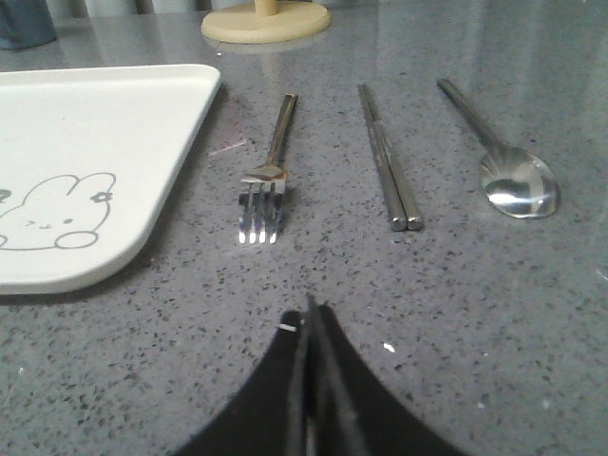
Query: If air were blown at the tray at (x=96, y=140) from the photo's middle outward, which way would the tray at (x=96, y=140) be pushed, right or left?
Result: Left
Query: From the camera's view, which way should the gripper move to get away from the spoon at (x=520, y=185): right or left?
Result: Left
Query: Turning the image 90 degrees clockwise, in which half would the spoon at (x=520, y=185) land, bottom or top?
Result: Bottom
